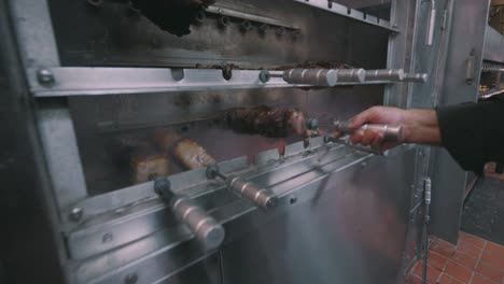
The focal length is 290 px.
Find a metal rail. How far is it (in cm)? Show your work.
Pixel: (149, 80)
Endpoints: (29, 80), (391, 80)
Size in the image = 391 − 29 = 362 px
True size ≈ 85.0 cm
Distance from the camera = focal length × true size ÷ size in the image = 290 × 85.0 ÷ 362 = 68.1 cm
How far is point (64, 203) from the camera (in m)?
0.696
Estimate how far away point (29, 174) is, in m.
0.625
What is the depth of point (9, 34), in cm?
58.6
